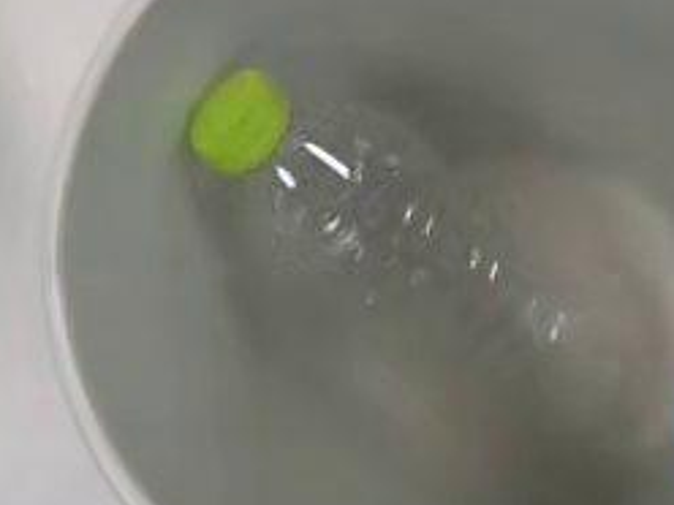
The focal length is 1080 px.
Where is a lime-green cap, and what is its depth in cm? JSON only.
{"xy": [240, 120], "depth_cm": 33.4}
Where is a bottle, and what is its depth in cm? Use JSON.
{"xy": [485, 362], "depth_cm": 44.5}
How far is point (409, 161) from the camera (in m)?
0.44
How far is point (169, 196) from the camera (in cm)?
33.7
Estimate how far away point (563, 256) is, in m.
0.46
